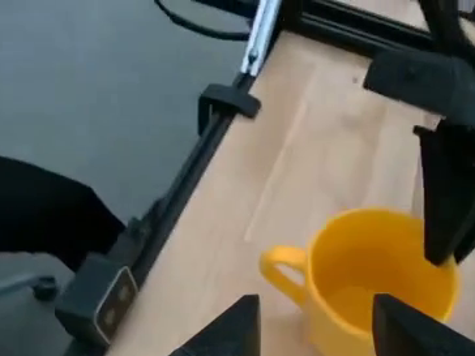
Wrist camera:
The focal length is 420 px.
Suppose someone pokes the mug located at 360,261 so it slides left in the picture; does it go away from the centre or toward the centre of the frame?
toward the centre
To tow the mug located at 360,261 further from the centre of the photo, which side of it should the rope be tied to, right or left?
right
